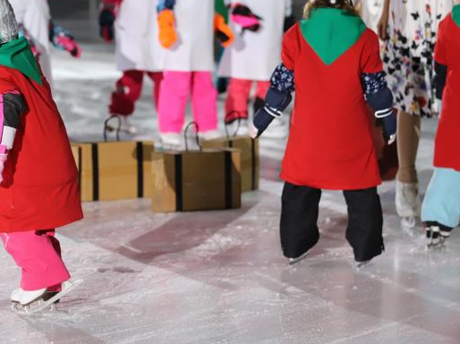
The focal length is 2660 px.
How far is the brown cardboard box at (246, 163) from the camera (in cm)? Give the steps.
Edge pixels: (202, 146), (258, 146)
Actual span ≈ 30.7 cm
Span in pixels = 258 − 202 = 56 px
Distance from the camera = focal length × actual span ÷ span in pixels = 2660 × 30.7 ÷ 56 = 1458.2 cm
